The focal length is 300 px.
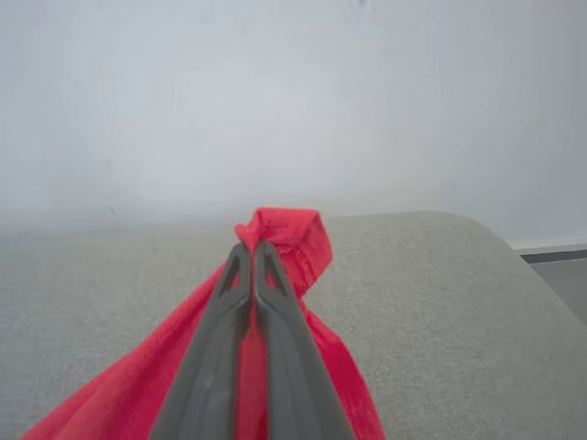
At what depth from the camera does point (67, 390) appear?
6.51 inches

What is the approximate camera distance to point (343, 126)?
44.6cm

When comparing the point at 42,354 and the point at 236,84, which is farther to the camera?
the point at 236,84

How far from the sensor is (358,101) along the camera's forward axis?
0.427 metres

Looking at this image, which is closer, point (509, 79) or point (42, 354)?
point (42, 354)

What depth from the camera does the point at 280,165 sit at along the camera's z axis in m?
0.468

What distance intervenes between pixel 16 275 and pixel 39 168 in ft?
0.814

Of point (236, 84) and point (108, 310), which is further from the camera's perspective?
point (236, 84)

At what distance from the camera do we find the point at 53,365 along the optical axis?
0.577 feet

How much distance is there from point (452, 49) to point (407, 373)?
394 mm

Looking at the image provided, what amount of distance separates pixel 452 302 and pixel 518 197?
1.387ft

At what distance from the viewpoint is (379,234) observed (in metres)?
0.332

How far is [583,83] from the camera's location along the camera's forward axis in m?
0.448

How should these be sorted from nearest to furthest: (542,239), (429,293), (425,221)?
(429,293) → (425,221) → (542,239)

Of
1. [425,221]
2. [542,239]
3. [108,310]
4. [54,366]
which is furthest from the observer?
[542,239]

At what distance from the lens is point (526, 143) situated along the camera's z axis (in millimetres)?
501

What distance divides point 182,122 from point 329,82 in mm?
202

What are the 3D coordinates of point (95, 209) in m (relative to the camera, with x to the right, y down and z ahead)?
(-0.326, -0.019, 0.465)

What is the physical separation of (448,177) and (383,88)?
200 mm

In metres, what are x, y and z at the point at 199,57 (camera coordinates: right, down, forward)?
(-0.114, -0.197, 0.366)

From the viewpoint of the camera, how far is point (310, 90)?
408mm

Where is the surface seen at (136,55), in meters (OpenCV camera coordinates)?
(-0.189, -0.198, 0.353)

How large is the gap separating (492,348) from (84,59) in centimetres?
50.8
